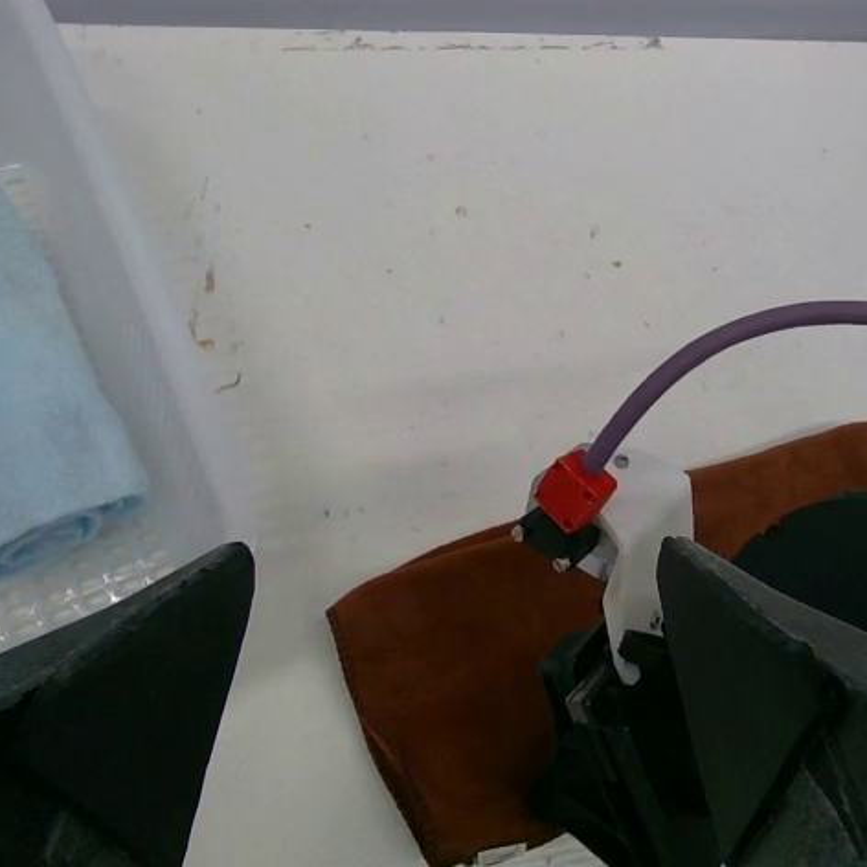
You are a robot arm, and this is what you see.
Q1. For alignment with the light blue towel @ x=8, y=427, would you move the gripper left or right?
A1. Left.

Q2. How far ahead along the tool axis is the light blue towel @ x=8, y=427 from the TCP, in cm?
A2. Looks like 11.6 centimetres.

